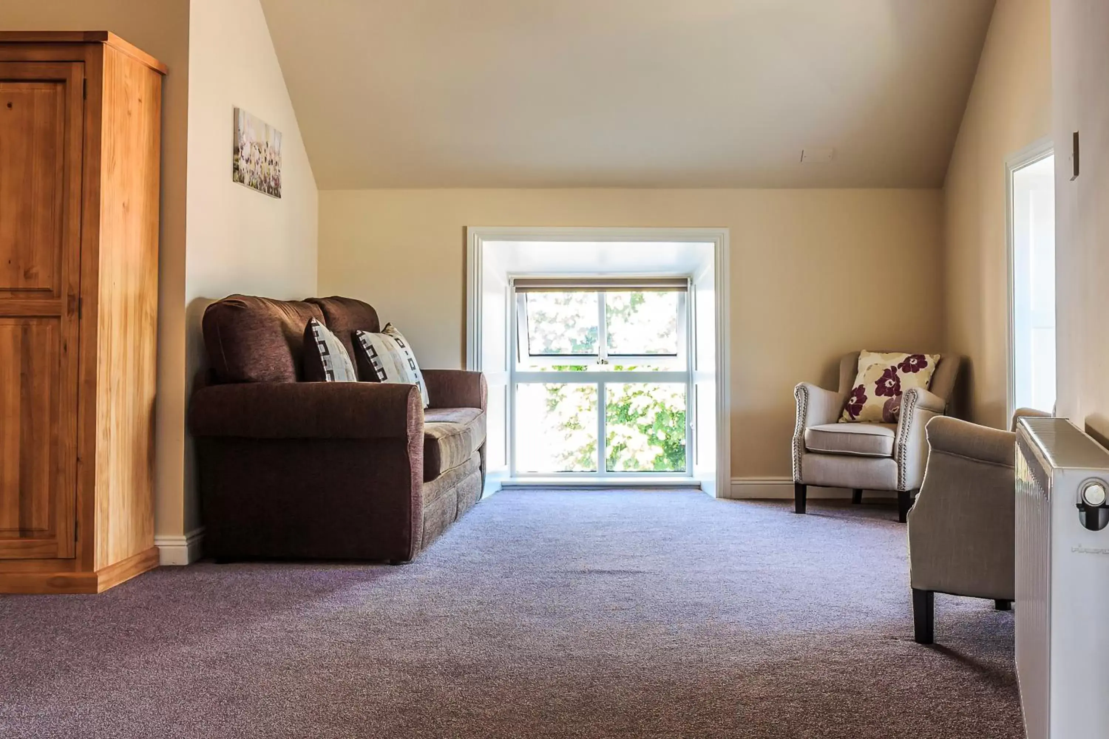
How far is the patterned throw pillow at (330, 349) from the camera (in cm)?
354.3
